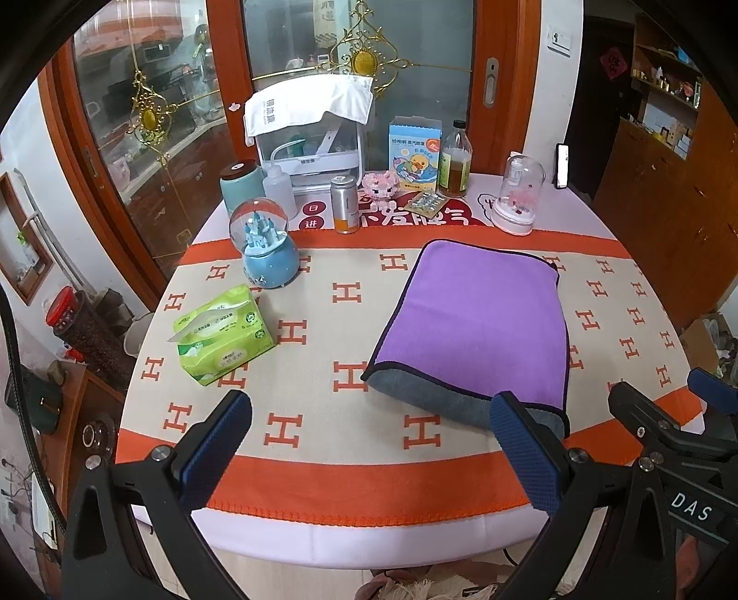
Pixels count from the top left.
Euclidean the surface at 371,532–the surface at 428,516 = 6.7 centimetres.
the surface at 361,362 range from camera = 38.5 centimetres.
depth of the surface at 570,389 = 33.6 centimetres.
farther from lens, the surface at 428,516 or the surface at 193,380 = The surface at 193,380.
the surface at 371,532 distance from lens = 24.7 centimetres.
